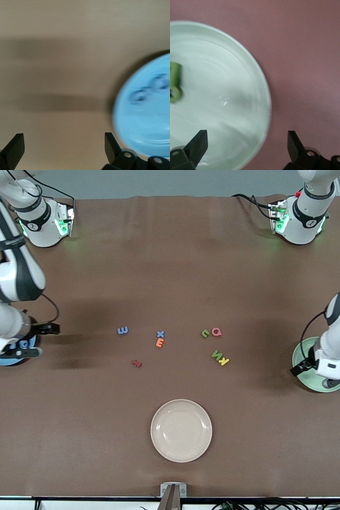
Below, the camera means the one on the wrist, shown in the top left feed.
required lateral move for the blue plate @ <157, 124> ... right
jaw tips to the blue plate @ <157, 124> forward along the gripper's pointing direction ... 7.8 cm
